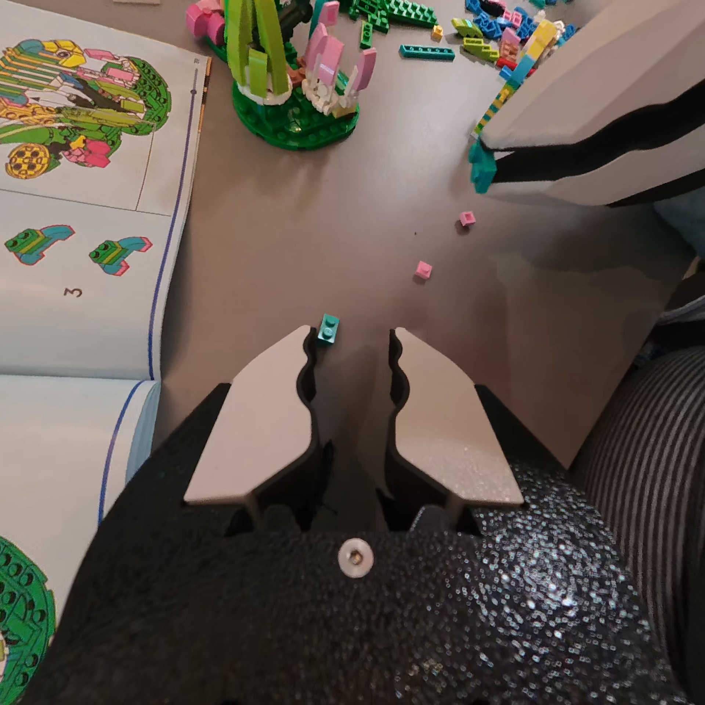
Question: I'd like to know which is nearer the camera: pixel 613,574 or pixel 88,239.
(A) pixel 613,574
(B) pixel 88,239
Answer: A

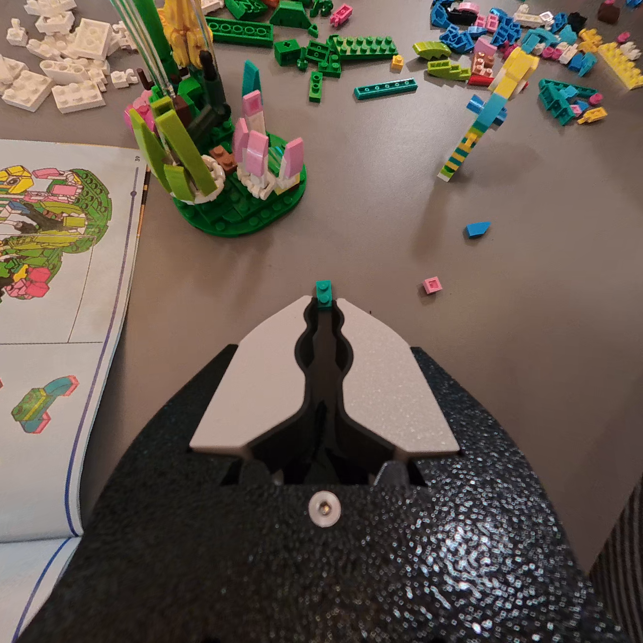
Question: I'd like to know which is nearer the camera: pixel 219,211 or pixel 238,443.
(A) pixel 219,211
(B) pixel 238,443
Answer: B

